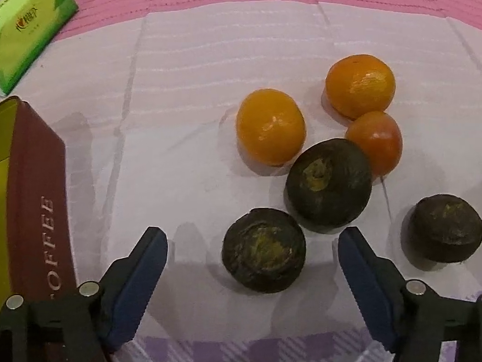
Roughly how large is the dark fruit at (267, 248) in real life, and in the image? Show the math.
True size ≈ 3.4 cm
Opposite edges: (236, 280), (295, 220)
Size in pixels = √((295 - 236)² + (280 - 220)²) = 84 px
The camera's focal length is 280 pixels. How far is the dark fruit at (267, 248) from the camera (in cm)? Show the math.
Distance from the camera = focal length × true size / size in pixels = 280 × 3.4 / 84 = 11.3 cm
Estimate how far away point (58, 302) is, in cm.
6.1
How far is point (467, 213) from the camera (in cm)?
10.5
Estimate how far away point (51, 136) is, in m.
0.144
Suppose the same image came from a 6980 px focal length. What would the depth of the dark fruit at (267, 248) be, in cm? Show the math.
Distance from the camera = focal length × true size / size in pixels = 6980 × 3.4 / 84 = 282.5 cm
